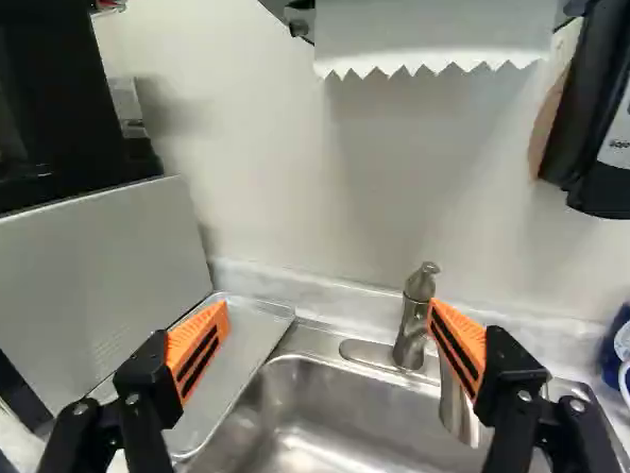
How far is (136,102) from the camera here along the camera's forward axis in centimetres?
48.3

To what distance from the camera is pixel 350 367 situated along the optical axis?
46.7 cm

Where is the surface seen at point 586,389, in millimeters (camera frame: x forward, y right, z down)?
(392, 472, 265)

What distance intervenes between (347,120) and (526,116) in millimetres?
262

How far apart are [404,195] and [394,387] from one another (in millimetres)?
344

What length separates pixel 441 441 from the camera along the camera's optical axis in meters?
0.42

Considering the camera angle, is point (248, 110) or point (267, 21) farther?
point (248, 110)

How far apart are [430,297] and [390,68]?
1.027 feet

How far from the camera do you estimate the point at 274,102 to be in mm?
477

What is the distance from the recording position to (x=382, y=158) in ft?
1.46

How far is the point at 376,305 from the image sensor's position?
53.4 cm

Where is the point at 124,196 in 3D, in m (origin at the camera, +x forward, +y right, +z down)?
(0.429, -0.310, -0.065)

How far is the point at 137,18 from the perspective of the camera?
1.660 feet

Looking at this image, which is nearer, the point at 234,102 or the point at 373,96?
the point at 373,96

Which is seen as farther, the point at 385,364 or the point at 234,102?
the point at 234,102

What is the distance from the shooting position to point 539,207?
38.4 centimetres

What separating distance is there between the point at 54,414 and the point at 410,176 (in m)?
0.66

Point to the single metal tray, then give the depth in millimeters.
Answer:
[255, 344], 520 millimeters
